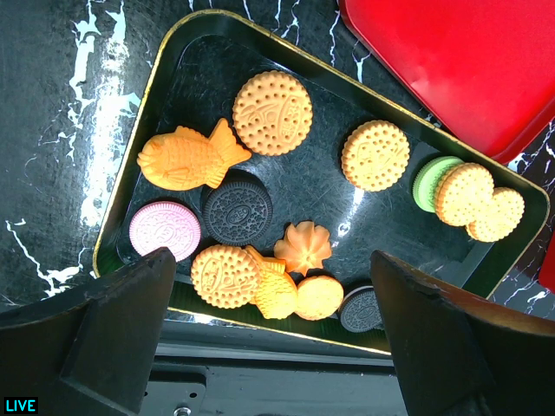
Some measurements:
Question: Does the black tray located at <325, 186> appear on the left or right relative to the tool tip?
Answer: right

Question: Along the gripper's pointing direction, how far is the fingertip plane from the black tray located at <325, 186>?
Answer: about 8.7 cm

